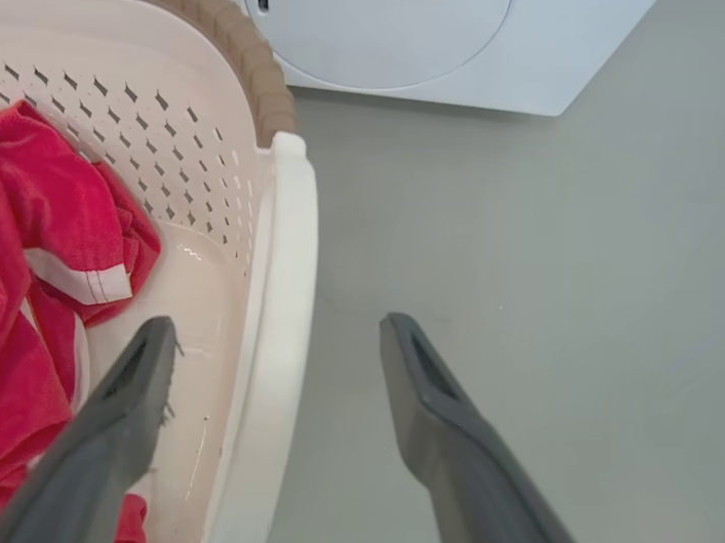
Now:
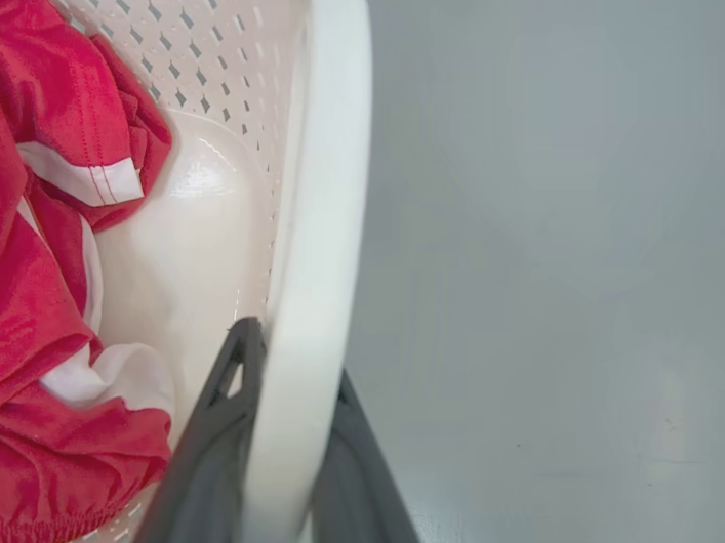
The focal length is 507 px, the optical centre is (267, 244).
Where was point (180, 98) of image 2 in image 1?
[170, 213]
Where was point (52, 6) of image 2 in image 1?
[65, 140]
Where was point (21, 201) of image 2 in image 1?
[23, 301]
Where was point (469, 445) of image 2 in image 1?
[418, 533]
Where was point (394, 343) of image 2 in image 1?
[350, 435]
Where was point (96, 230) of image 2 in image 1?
[88, 325]
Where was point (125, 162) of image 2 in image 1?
[118, 267]
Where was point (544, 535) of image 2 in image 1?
out of view
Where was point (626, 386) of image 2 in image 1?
[556, 476]
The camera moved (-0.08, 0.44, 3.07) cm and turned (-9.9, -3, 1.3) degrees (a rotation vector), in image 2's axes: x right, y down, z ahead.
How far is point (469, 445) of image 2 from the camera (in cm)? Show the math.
In image 1: (418, 533)
Lens distortion: small
With the camera's turn undone = (418, 533) rotated by (9.9, 3, -1.3) degrees = (440, 427)
Disparity in x = 440 - 469 = -29 px
Pixels from centre = 440 - 267 = 173 px
Depth = (focal length * move right - pixels from centre * move ahead) / disparity = (507 * (-0.08) - 173 * 3.07) / (-29) = (-40.56 - 531.11) / (-29) = -571.67 / (-29) = 19.7 cm
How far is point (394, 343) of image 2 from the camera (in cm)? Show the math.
In image 1: (350, 435)
Lens distortion: small
With the camera's turn undone = (350, 435) rotated by (9.9, 3, -1.3) degrees = (376, 339)
Disparity in x = 376 - 394 = -18 px
Pixels from centre = 376 - 267 = 109 px
Depth = (focal length * move right - pixels from centre * move ahead) / disparity = (507 * (-0.08) - 109 * 3.07) / (-18) = (-40.56 - 334.63) / (-18) = -375.19 / (-18) = 20.8 cm
